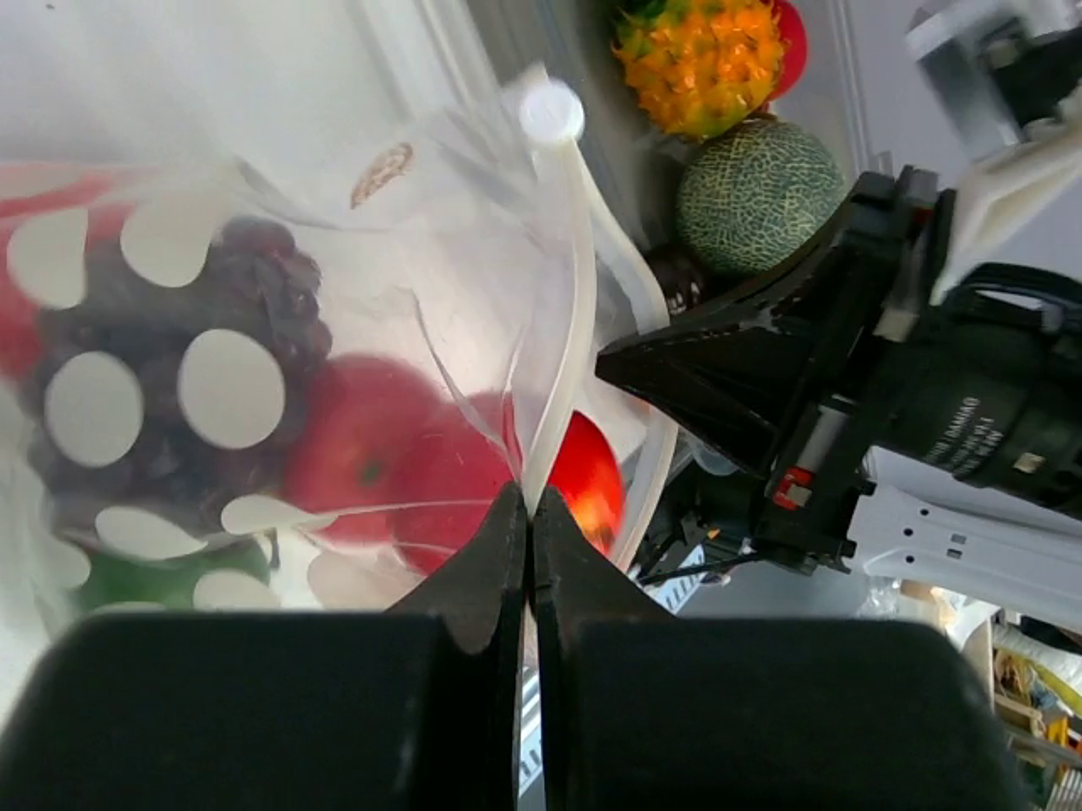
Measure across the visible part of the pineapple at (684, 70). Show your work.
Real span ≈ 9.9 cm
Opposite edges: (626, 70), (780, 70)
Span in pixels = 780 − 626 = 154 px
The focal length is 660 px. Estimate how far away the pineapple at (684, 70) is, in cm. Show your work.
Distance from the camera = focal length × real span ÷ span in pixels = 660 × 9.9 ÷ 154 = 42.4 cm
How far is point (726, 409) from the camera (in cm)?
24.9
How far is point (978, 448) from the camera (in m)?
0.199
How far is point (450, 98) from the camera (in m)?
0.390
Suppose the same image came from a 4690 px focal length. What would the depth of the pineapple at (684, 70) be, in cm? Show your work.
Distance from the camera = focal length × real span ÷ span in pixels = 4690 × 9.9 ÷ 154 = 301.5 cm
